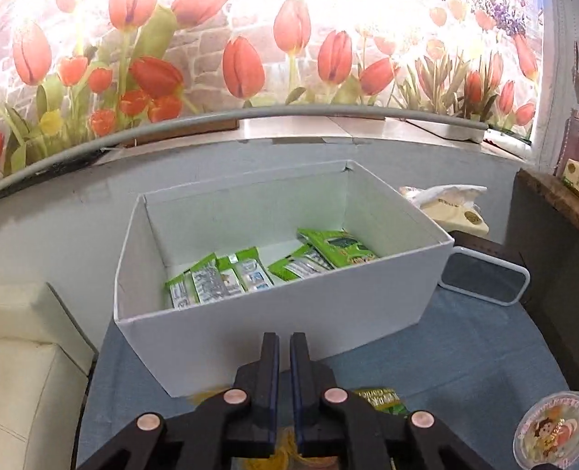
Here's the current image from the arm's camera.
From the camera, how far is the tulip mural @ (243,58)?
The tulip mural @ (243,58) sits about 35.2 centimetres away.

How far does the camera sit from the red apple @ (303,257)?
I don't see a red apple.

Give the pixel coordinates of a green packet.
(380,400)

